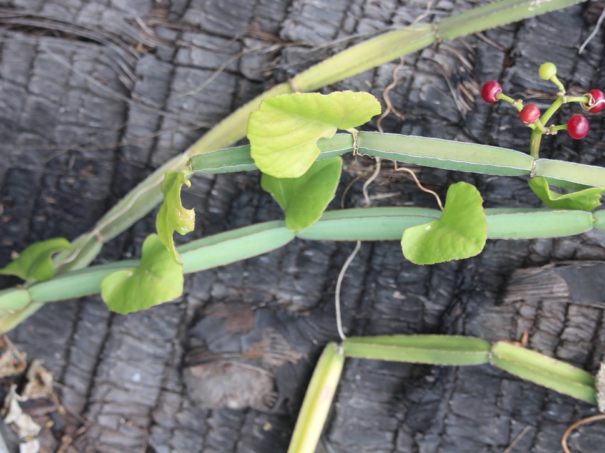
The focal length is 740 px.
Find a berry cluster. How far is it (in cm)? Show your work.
Location: (539, 118)
Endpoints: (481, 96), (602, 110)
Span in pixels = √((602 − 481)² + (110 − 96)²) = 122 px
True span ≈ 5.9 cm
Depth = focal length × true span / span in pixels = 740 × 5.9 / 122 = 35.8 cm
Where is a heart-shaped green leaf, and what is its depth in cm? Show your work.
Location: (303, 126)
Endpoints: (250, 152), (371, 95)
Span in pixels = √((371 − 250)² + (152 − 95)²) = 134 px
True span ≈ 6.2 cm
Depth = focal length × true span / span in pixels = 740 × 6.2 / 134 = 34.2 cm
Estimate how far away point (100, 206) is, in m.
0.477
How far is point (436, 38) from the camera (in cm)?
44.1
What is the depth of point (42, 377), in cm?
47.0
